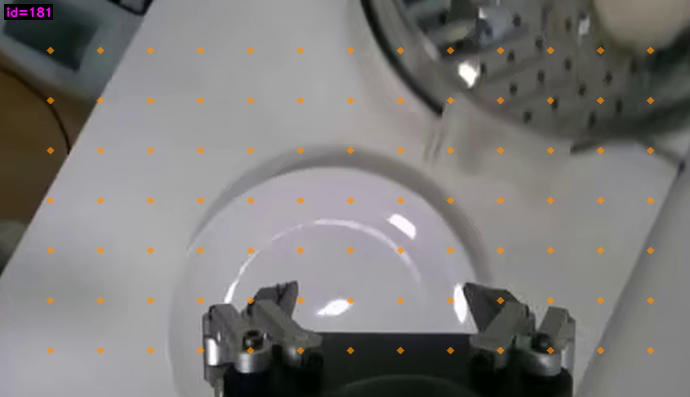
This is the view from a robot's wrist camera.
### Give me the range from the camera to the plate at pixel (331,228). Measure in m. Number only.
0.449

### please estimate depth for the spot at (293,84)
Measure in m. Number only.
0.452

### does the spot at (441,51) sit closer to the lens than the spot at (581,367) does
yes

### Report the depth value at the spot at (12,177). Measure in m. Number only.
1.093

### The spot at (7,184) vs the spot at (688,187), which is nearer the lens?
spot at (688,187)

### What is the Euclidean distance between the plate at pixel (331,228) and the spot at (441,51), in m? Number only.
0.210

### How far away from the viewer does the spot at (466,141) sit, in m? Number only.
0.466

